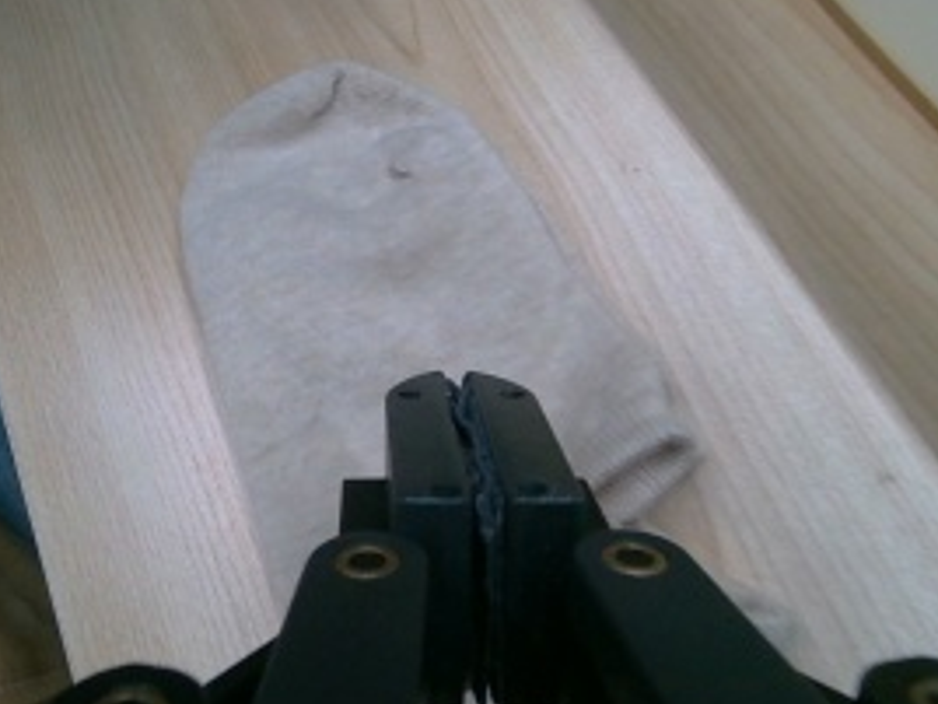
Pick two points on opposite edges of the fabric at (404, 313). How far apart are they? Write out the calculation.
Physical size ≈ 8.1 cm
Edge pixels: (213, 361), (573, 271)
Apparent size = √((573 − 213)² + (361 − 271)²) = 371 px
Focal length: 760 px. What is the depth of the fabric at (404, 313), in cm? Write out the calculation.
Distance from the camera = focal length × physical size / apparent size = 760 × 8.1 / 371 = 16.6 cm
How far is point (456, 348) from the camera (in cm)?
16.3
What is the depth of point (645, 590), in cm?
6.1
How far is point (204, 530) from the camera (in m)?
0.16
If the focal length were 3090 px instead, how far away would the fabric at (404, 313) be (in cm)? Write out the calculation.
Distance from the camera = focal length × physical size / apparent size = 3090 × 8.1 / 371 = 67.5 cm
